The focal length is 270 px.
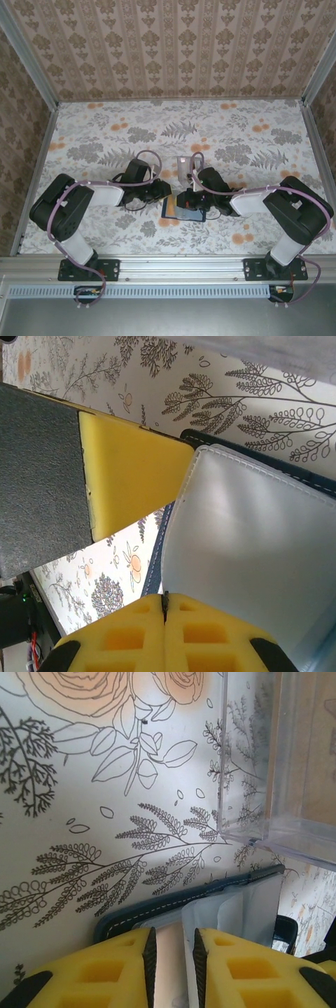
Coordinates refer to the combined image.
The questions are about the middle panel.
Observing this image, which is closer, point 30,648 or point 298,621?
point 298,621

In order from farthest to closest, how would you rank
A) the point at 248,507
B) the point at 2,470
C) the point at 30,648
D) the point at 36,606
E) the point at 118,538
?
the point at 30,648
the point at 36,606
the point at 118,538
the point at 248,507
the point at 2,470

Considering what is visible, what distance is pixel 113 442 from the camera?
7.5 centimetres

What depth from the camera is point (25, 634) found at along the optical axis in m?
0.350

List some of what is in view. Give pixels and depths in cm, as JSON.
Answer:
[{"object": "card holder", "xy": [271, 546], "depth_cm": 9.5}]

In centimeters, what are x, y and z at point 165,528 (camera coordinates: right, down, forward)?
(-0.1, 1.3, 14.4)

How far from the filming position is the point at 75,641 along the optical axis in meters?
0.062

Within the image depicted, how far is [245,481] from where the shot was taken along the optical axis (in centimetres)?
10.0

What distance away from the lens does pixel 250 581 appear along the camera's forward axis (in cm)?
10.2

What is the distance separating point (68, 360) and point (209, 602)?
0.228 metres

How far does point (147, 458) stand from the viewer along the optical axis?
8.3 centimetres

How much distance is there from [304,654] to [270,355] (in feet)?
0.332

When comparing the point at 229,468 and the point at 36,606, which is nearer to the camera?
the point at 229,468

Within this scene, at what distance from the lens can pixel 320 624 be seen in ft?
0.280

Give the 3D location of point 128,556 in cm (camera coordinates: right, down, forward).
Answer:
(-2.6, 3.4, 17.7)

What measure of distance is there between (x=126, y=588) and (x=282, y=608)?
11.3 centimetres

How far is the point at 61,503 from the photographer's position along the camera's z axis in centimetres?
7.6
